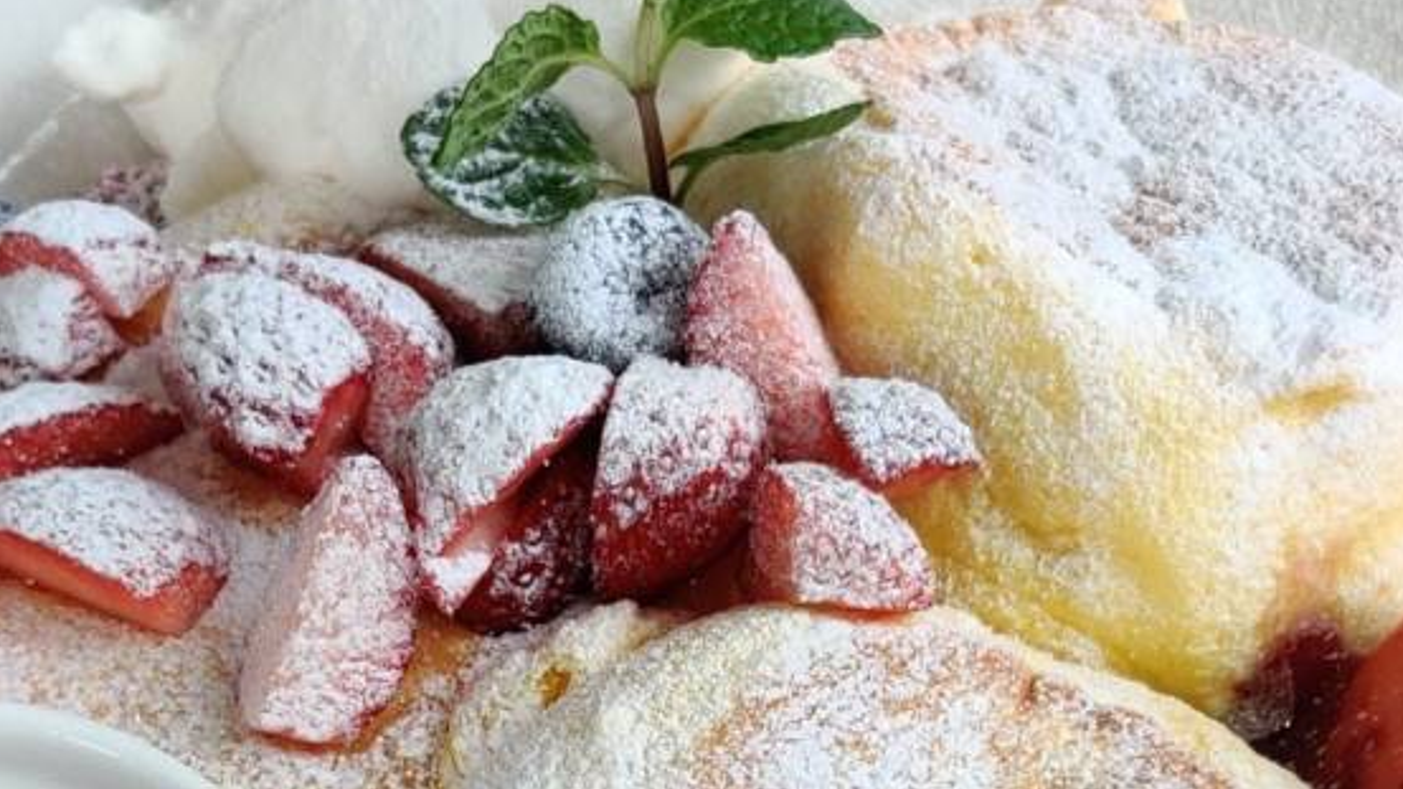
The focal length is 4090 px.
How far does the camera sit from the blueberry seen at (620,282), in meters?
0.415 meters

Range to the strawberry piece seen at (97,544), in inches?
15.9 inches

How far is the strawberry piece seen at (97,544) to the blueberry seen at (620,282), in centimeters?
5.9 centimeters

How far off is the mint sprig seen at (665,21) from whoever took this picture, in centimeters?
42.8 centimeters

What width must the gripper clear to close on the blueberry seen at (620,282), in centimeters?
1.7 centimeters

